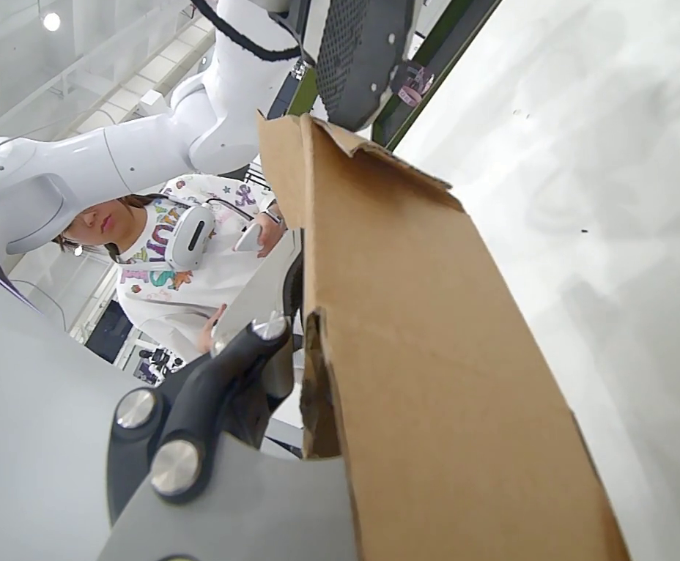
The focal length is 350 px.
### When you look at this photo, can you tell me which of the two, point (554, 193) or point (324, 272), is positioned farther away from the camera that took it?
Point (554, 193), it's more distant.

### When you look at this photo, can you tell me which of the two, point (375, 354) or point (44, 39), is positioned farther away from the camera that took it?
Point (44, 39), it's more distant.

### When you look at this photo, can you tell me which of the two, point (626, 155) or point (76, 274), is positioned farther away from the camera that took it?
Point (76, 274), it's more distant.

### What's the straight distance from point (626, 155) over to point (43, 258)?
Around 510.9 cm.

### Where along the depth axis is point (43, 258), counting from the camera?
I'd say 382.3 cm.

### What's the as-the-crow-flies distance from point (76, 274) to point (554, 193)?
Somewhere around 505.5 cm.

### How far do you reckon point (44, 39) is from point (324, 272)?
It's about 524.7 cm.

